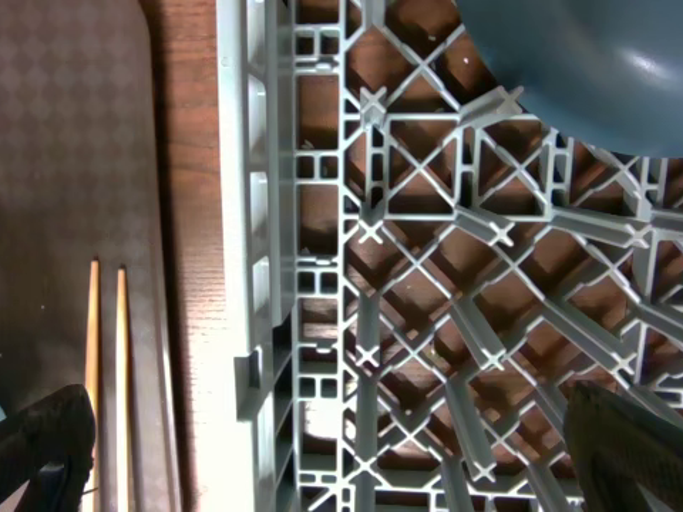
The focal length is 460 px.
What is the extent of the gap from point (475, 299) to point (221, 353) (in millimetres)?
167

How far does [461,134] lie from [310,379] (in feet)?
0.564

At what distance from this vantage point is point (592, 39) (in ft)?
0.559

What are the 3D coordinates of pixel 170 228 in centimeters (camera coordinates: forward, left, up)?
(29.0, 10.9, 1.8)

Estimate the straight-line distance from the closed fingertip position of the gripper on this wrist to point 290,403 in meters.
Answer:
0.201

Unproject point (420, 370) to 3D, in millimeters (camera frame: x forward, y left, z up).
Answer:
(297, -50, -73)

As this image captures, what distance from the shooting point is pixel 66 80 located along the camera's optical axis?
0.901 feet

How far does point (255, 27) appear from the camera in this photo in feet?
0.643

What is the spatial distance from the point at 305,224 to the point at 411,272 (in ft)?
0.234

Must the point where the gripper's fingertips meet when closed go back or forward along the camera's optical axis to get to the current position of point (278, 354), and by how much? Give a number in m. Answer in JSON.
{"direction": "forward", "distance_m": 0.164}

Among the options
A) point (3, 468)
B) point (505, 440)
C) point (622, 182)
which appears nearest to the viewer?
point (3, 468)

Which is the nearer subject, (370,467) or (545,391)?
(370,467)

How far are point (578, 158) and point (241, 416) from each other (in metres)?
0.223

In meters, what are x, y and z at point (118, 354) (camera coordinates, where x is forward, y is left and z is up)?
(0.301, 0.147, -0.065)

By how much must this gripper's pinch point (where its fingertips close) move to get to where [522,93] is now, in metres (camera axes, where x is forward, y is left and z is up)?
(0.100, -0.078, 0.103)

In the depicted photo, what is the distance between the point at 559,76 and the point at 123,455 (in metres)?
0.339

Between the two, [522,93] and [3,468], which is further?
[522,93]

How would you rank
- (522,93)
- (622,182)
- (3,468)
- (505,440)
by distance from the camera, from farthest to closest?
(505,440), (622,182), (522,93), (3,468)

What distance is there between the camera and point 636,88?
6.90 inches

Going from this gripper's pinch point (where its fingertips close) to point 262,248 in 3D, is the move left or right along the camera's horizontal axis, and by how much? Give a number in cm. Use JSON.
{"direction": "left", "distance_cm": 3.5}

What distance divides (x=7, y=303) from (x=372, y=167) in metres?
0.259

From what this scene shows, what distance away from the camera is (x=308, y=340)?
28.7 cm

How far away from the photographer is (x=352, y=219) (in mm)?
269

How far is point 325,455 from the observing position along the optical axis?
307 mm

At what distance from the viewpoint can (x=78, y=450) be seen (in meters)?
0.084

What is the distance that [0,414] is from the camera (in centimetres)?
31.6

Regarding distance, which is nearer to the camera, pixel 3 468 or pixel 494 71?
pixel 3 468
